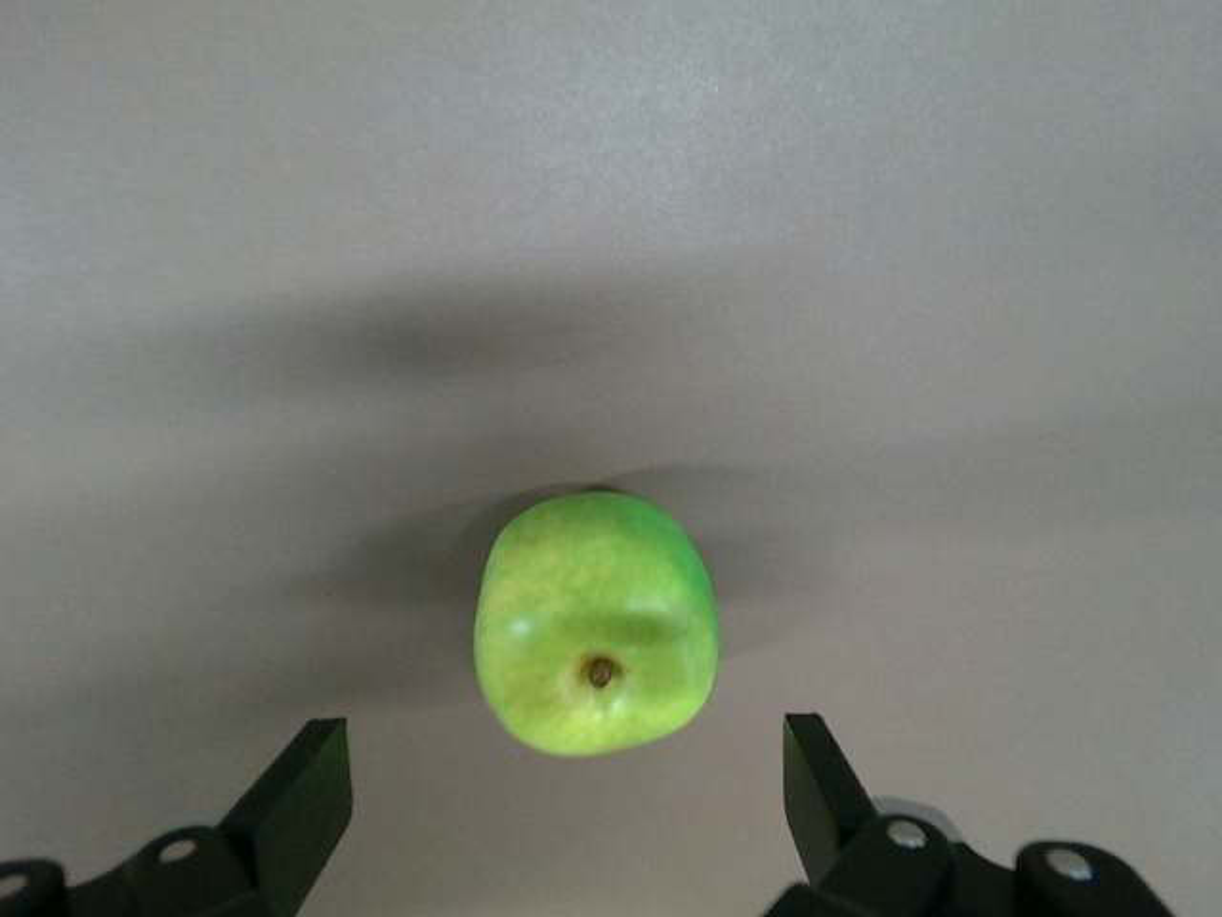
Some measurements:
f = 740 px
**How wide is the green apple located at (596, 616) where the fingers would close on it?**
76 millimetres or so.

